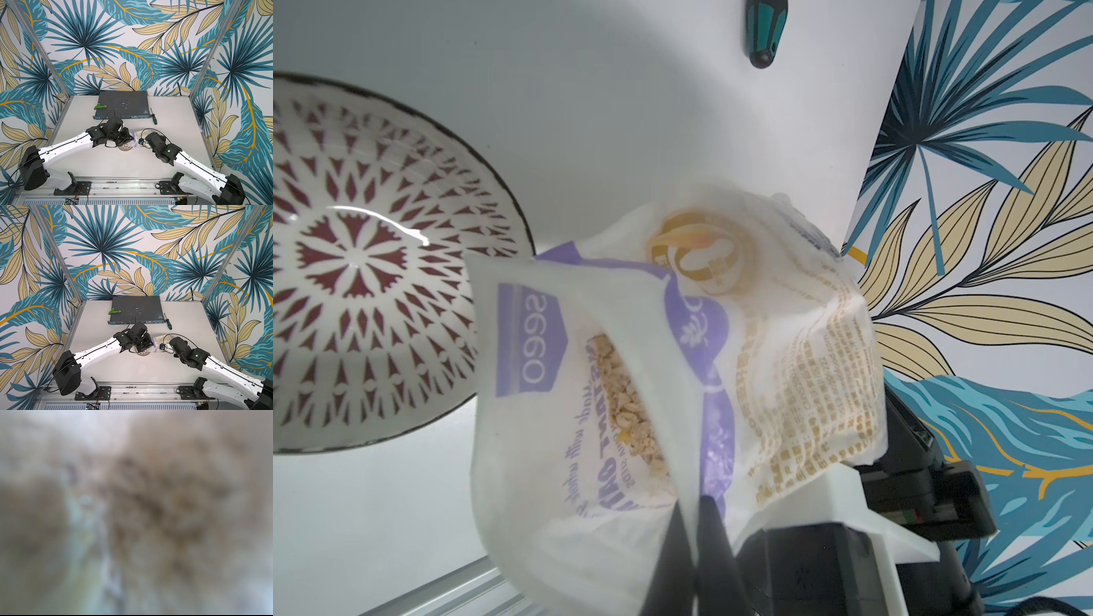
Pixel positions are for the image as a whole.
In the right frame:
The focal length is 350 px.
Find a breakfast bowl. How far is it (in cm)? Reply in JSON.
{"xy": [329, 260], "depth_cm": 14.1}
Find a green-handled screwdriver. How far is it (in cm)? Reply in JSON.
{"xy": [759, 32], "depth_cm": 26.6}
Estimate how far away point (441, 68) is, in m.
0.157
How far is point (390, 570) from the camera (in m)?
0.206
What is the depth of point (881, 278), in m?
0.582
